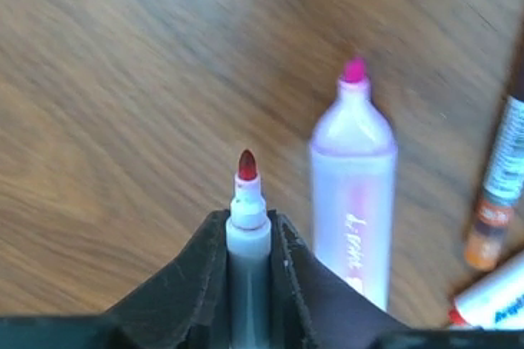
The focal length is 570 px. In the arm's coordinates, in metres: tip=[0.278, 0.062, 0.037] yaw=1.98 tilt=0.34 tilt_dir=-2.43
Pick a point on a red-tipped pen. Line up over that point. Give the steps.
Red-tipped pen: pixel (246, 233)
Going straight down, the gripper lands at: (249, 222)
Offset right in the image: about 0.003 m
Offset up in the image: about 0.019 m
Image right, in the arm's axes = (cos(yaw), sin(yaw)) = (cos(1.98), sin(1.98)) = (-0.398, 0.917)
Image up, in the arm's axes = (-sin(yaw), cos(yaw)) = (-0.917, -0.398)
Move = offset right * image right + offset up * image up = 0.003 * (-0.398, 0.917) + 0.019 * (-0.917, -0.398) = (-0.019, -0.005) m
New position = tip + move = (0.278, 0.062) + (-0.019, -0.005) = (0.259, 0.057) m
Distance to move = sqrt((-0.019)^2 + (-0.005)^2) = 0.01965 m
Lined up already (within 0.02 m)? 0.01965 < 0.02, so yes
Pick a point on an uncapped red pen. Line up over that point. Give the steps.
Uncapped red pen: pixel (246, 190)
Going straight down, the gripper lands at: (249, 222)
Offset right in the image: about 0.002 m
Offset up in the image: about 0.027 m
Image right, in the arm's axes = (cos(yaw), sin(yaw)) = (cos(1.98), sin(1.98)) = (-0.398, 0.917)
Image up, in the arm's axes = (-sin(yaw), cos(yaw)) = (-0.917, -0.398)
Move = offset right * image right + offset up * image up = 0.002 * (-0.398, 0.917) + 0.027 * (-0.917, -0.398) = (-0.026, -0.009) m
New position = tip + move = (0.278, 0.062) + (-0.026, -0.009) = (0.252, 0.053) m
Distance to move = sqrt((-0.026)^2 + (-0.009)^2) = 0.028 m
Lined up already (within 0.02 m)? 0.028 >= 0.02, so no
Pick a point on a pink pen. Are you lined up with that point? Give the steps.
Pink pen: pixel (352, 189)
Going straight down, the gripper lands at: (249, 222)
Offset right in the image: about 0.027 m
Offset up in the image: about 0.002 m
Image right, in the arm's axes = (cos(yaw), sin(yaw)) = (cos(1.98), sin(1.98)) = (-0.398, 0.917)
Image up, in the arm's axes = (-sin(yaw), cos(yaw)) = (-0.917, -0.398)
Move = offset right * image right + offset up * image up = 0.027 * (-0.398, 0.917) + 0.002 * (-0.917, -0.398) = (-0.013, 0.024) m
New position = tip + move = (0.278, 0.062) + (-0.013, 0.024) = (0.265, 0.086) m
Distance to move = sqrt((-0.013)^2 + 0.024^2) = 0.027 m
Lined up (within 0.02 m)? 0.027 >= 0.02, so no
